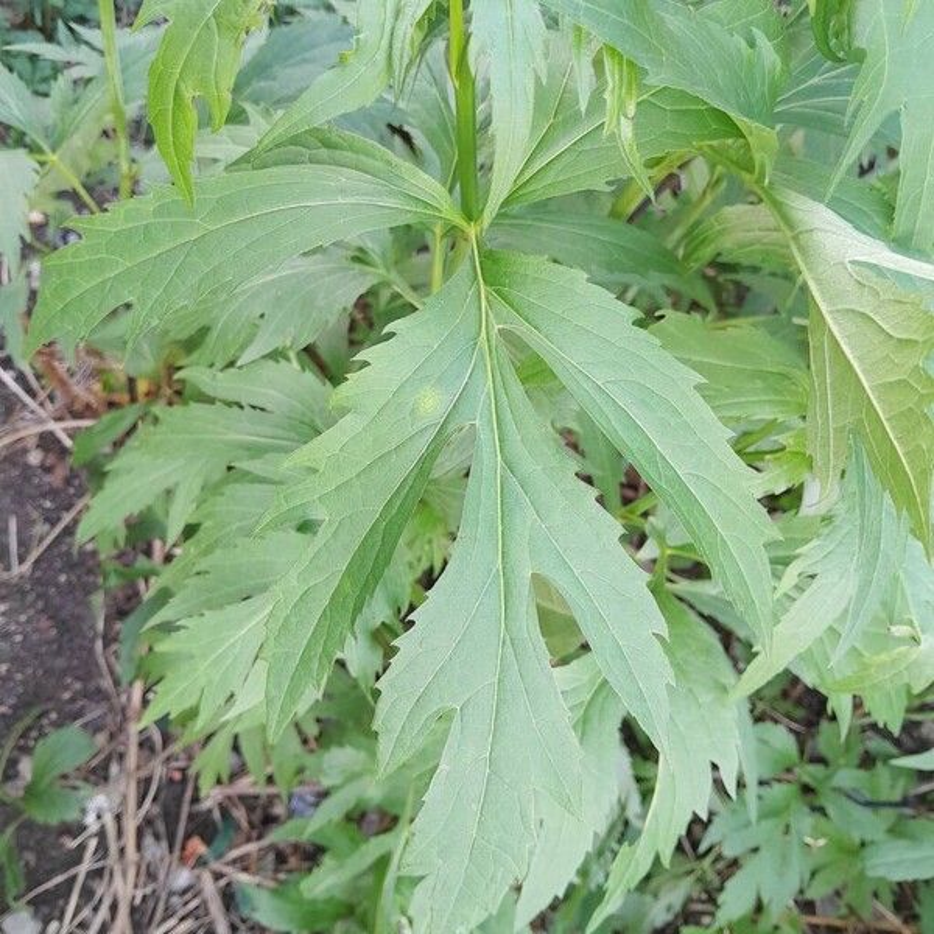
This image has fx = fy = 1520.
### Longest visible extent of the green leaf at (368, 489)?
0.123m.

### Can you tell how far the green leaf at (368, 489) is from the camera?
0.375m.

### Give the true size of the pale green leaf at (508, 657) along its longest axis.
0.166m.

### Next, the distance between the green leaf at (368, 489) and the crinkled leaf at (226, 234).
0.076m.

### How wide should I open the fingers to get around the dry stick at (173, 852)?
0.004m.

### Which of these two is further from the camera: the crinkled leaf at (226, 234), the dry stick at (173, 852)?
The dry stick.

